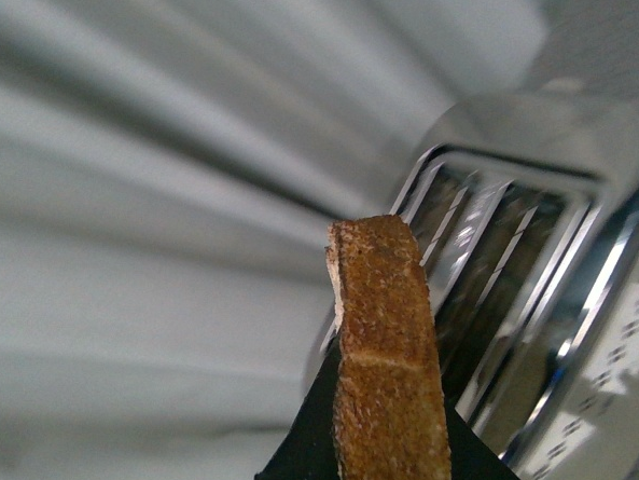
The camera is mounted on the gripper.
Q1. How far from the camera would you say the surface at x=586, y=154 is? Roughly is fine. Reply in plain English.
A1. 208 mm from the camera.

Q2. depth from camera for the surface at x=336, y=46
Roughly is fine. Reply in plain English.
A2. 374 mm.

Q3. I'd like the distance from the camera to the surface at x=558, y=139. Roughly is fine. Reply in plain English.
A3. Around 222 mm.

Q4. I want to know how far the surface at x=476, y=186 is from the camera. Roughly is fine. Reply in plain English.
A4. It's 257 mm away.

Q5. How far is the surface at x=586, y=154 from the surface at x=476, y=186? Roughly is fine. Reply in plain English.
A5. About 61 mm apart.

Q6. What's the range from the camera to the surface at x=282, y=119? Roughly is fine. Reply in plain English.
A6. About 373 mm from the camera.

